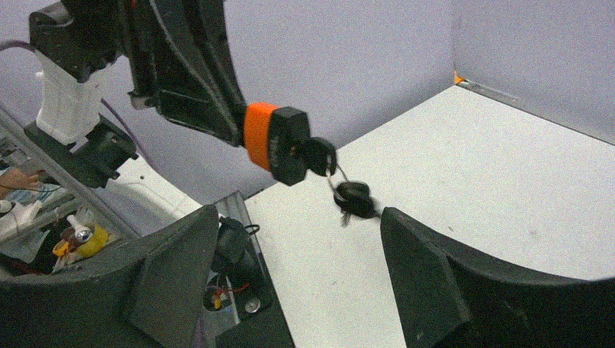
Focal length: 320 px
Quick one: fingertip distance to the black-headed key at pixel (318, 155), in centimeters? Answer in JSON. {"estimate_cm": 4}
